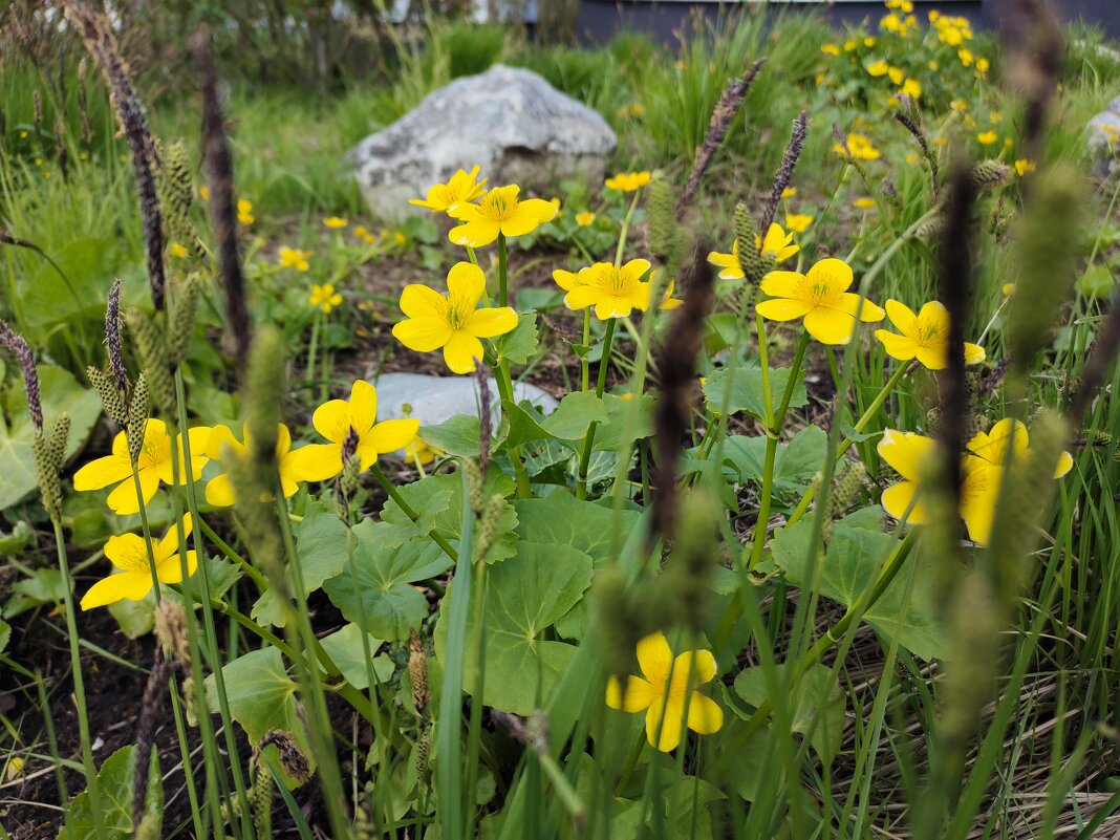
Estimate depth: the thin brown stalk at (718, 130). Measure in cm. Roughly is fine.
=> 30 centimeters from the camera.
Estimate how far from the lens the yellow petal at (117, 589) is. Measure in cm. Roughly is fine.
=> About 30 centimeters.
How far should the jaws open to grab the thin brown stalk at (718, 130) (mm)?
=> It's about 6 millimeters across.
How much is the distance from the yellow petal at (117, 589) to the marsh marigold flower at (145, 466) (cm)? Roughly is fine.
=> It's about 4 centimeters.
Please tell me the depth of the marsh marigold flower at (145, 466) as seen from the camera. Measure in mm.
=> The camera is 310 millimeters from the marsh marigold flower at (145, 466).
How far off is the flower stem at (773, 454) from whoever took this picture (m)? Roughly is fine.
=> 0.34 meters, roughly.
